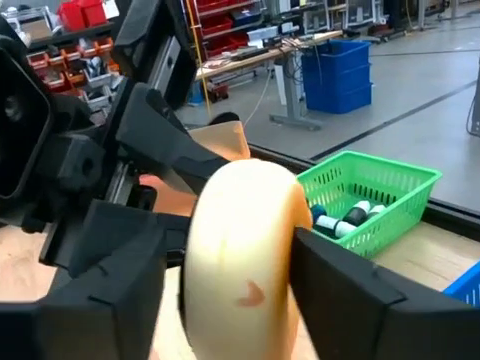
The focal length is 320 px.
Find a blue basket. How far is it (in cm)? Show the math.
Pixel: (341, 55)
Endpoints: (302, 57), (368, 57)
Size in the image = 368 − 302 = 66 px
Actual size ≈ 56.6 cm
Distance from the camera = focal length × actual size / size in the image = 320 × 56.6 / 66 = 274.4 cm
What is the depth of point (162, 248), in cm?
9.6
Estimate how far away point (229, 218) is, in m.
0.091
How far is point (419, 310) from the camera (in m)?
0.054
